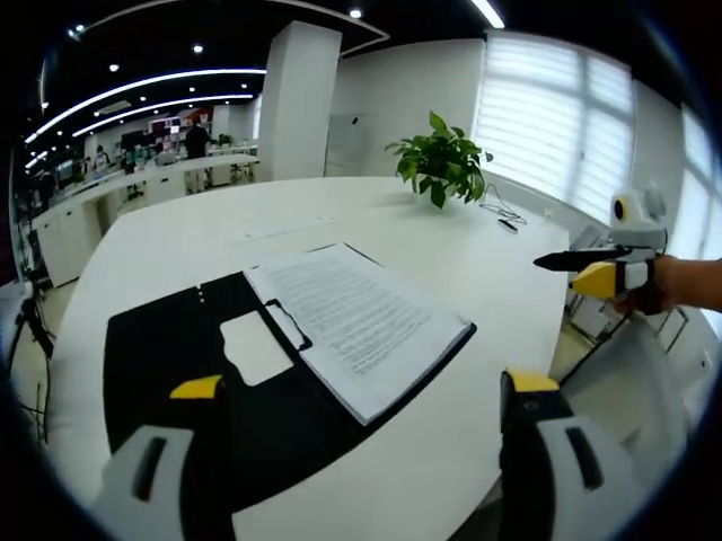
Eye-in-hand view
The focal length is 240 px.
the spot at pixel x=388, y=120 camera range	2.7 metres
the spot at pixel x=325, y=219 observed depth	0.6 metres
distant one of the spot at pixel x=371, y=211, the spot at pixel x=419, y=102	the spot at pixel x=419, y=102
